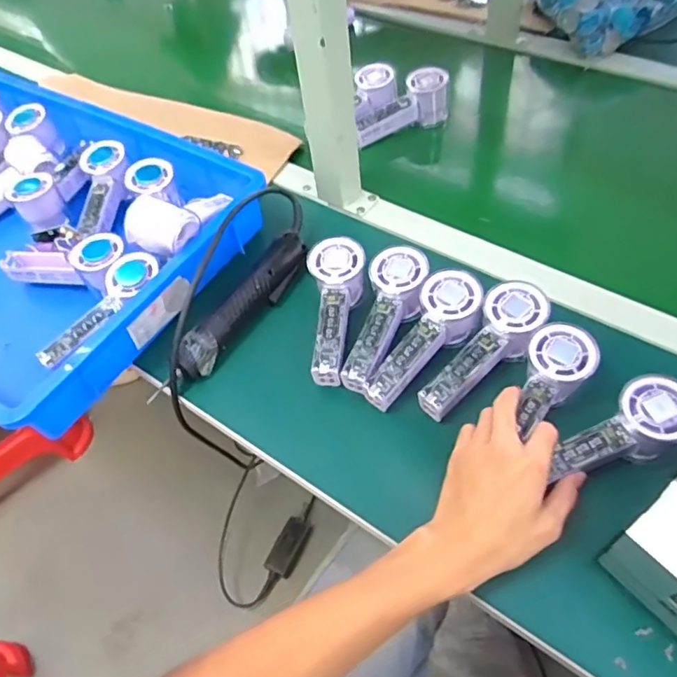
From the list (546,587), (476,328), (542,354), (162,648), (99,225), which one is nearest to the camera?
(546,587)

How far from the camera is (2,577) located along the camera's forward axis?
130.8 centimetres

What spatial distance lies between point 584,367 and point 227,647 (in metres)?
0.350

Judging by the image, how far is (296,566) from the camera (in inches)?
46.86

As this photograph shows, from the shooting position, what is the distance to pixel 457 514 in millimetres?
415

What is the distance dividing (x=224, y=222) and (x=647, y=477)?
0.470 meters

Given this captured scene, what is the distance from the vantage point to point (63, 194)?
736 mm

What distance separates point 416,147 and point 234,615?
0.962m

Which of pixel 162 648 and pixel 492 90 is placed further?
pixel 162 648

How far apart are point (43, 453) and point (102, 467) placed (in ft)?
0.474

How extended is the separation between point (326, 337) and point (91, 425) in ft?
3.776

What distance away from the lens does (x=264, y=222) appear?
0.684 meters

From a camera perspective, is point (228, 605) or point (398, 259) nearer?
point (398, 259)

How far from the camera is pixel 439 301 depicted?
0.525 m

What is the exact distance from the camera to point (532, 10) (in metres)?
0.927

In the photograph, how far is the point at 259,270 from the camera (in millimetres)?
608

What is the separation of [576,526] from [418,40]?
0.905m

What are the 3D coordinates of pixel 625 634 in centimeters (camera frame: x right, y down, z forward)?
(21.0, 21.6, 40.1)

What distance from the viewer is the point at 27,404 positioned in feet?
1.632

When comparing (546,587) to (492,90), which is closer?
(546,587)

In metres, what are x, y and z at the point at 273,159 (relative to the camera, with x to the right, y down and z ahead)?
(-0.089, -0.246, 0.774)

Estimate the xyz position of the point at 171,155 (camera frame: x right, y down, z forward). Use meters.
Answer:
(-0.211, -0.233, 0.716)

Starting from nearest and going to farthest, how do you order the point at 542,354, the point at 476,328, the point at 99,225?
the point at 542,354 → the point at 476,328 → the point at 99,225
